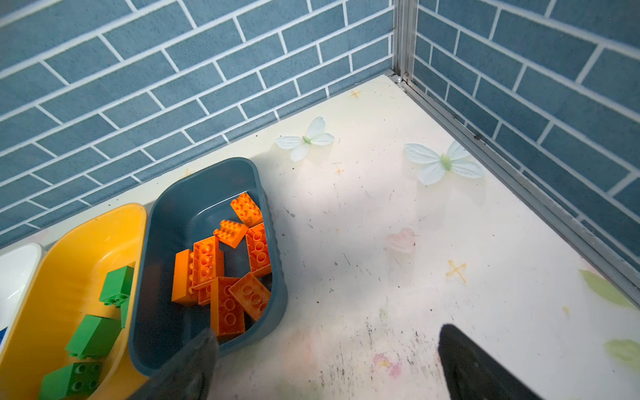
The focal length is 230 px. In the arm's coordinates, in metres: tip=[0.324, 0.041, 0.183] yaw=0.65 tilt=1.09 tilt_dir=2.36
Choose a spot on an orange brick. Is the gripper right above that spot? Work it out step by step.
Orange brick: at (250, 292)
Spot straight below the gripper: (366, 360)
Offset right in the image: about -0.128 m
Offset up in the image: about 0.065 m
Image right, in the arm's axes = (cos(yaw), sin(yaw)) = (cos(0.65), sin(0.65)) = (0.796, 0.605)
Image up, in the arm's axes = (-sin(yaw), cos(yaw)) = (-0.605, 0.796)
Move = offset right * image right + offset up * image up = -0.128 * (0.796, 0.605) + 0.065 * (-0.605, 0.796) = (-0.141, -0.026) m
Goal = tip + move = (0.324, 0.041) + (-0.141, -0.026) = (0.183, 0.015) m
Distance to move = sqrt((-0.141)^2 + (-0.026)^2) = 0.143 m
Lined up (within 0.02 m)? 0.143 >= 0.02, so no
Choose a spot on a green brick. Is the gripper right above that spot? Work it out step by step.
Green brick: at (96, 334)
Spot straight below the gripper: (366, 360)
Offset right in the image: about -0.328 m
Offset up in the image: about 0.030 m
Image right, in the arm's axes = (cos(yaw), sin(yaw)) = (cos(0.65), sin(0.65)) = (0.796, 0.605)
Image up, in the arm's axes = (-sin(yaw), cos(yaw)) = (-0.605, 0.796)
Move = offset right * image right + offset up * image up = -0.328 * (0.796, 0.605) + 0.030 * (-0.605, 0.796) = (-0.279, -0.175) m
Goal = tip + move = (0.324, 0.041) + (-0.279, -0.175) = (0.045, -0.134) m
Distance to move = sqrt((-0.279)^2 + (-0.175)^2) = 0.329 m
Lined up (within 0.02 m)? 0.329 >= 0.02, so no
